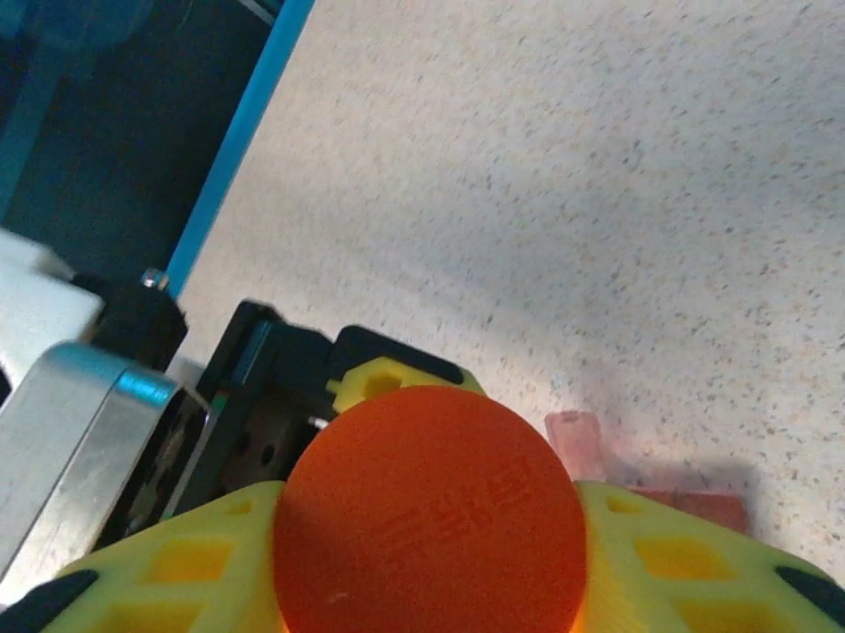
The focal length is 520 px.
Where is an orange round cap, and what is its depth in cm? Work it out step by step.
Pixel: (429, 514)
Edge pixels: (277, 509), (581, 509)
Span in the image = 581 - 277 = 304 px
True span ≈ 4.3 cm
Depth = focal length * true span / span in the image = 520 * 4.3 / 304 = 7.4 cm
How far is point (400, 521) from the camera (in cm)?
7.1
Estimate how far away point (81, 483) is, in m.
0.080
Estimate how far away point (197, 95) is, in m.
0.608
